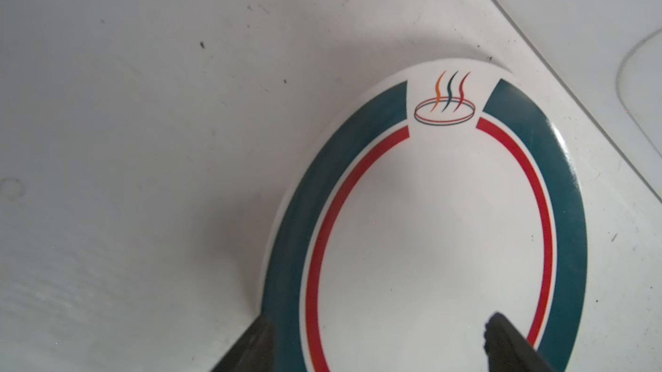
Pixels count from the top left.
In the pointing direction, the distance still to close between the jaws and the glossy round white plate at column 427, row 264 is 4.7 centimeters.
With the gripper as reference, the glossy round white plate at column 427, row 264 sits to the right.
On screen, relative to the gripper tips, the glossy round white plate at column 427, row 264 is higher.
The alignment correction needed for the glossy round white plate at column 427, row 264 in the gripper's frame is 2.4 centimeters to the right and 2.3 centimeters down.
